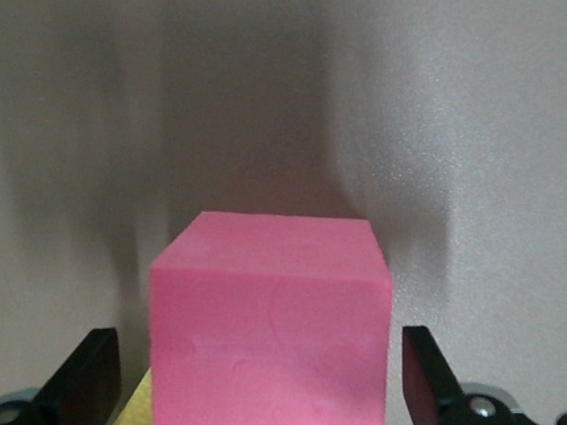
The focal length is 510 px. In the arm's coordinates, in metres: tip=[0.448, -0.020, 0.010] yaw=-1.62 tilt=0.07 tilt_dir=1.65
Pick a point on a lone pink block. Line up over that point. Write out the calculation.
Lone pink block: at (266, 350)
Going straight down, the gripper lands at: (261, 340)
Offset right in the picture ≈ 0.006 m
Offset up in the picture ≈ 0.017 m
Picture right, in the arm's axes = (cos(yaw), sin(yaw)) = (cos(-1.62), sin(-1.62)) = (-0.049, -0.999)
Picture up, in the arm's axes = (-sin(yaw), cos(yaw)) = (0.999, -0.049)
Move = offset right * picture right + offset up * picture up = 0.006 * (-0.049, -0.999) + 0.017 * (0.999, -0.049) = (0.017, -0.007) m
Target = tip + move = (0.448, -0.020) + (0.017, -0.007) = (0.465, -0.027) m
Length of the move = sqrt(0.017^2 + (-0.007)^2) = 0.018 m
Lined up already (within 0.02 m)? 0.018 < 0.02, so yes
